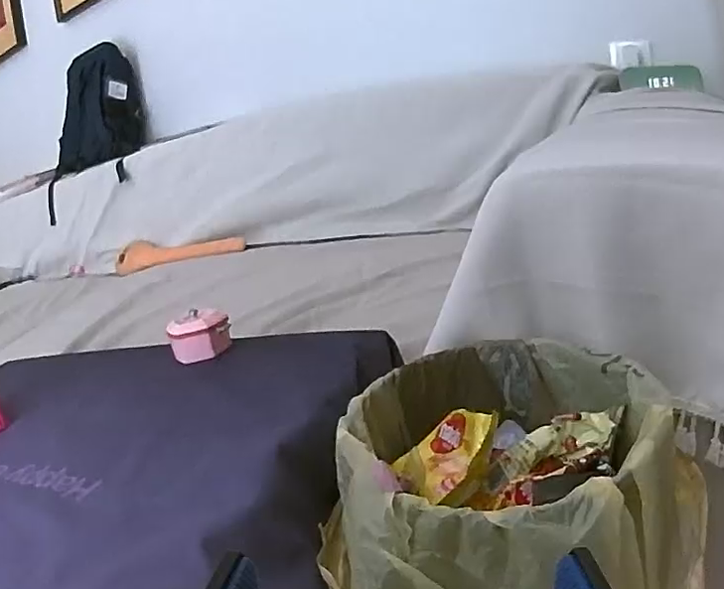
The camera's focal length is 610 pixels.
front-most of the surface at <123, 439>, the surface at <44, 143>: surface at <123, 439>
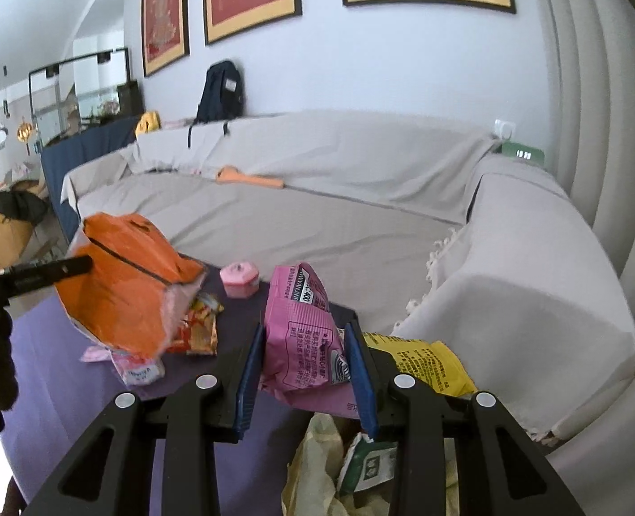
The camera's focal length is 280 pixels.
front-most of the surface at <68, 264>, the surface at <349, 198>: surface at <68, 264>
